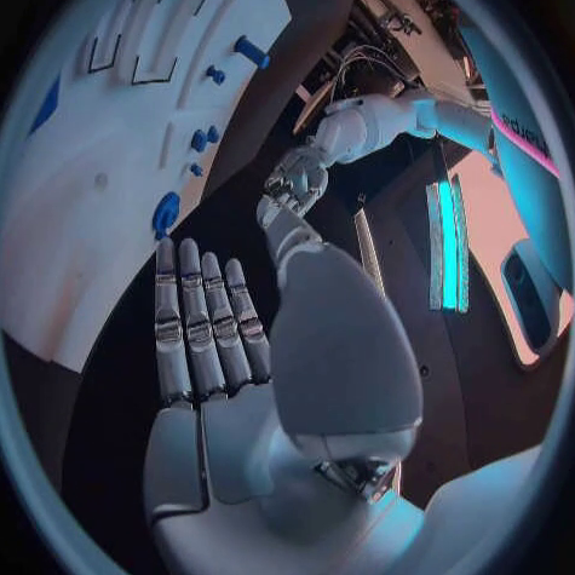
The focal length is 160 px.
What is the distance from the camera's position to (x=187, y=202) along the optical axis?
0.286 m

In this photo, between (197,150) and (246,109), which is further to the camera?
(246,109)

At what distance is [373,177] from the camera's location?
6.393 ft

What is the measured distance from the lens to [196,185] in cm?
28.4

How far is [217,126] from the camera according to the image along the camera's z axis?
0.671ft

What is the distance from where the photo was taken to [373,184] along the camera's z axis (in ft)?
6.628

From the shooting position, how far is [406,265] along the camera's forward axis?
1551mm

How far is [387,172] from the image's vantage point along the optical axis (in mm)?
1843

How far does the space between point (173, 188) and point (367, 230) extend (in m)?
2.462

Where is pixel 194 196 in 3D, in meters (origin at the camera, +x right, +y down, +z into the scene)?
(-0.210, -0.164, 0.306)

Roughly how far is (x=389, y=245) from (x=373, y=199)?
2.473ft

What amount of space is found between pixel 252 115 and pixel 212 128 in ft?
0.617

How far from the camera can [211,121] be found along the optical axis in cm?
17.8

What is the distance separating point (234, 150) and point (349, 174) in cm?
217.1

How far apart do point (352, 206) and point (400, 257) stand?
1.074 meters

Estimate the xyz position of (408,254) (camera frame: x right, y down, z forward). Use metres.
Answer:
(1.391, -0.296, 1.544)

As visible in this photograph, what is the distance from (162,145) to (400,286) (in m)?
2.031

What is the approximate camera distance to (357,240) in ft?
7.336

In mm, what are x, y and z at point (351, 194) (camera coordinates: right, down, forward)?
(983, -1134, 2201)
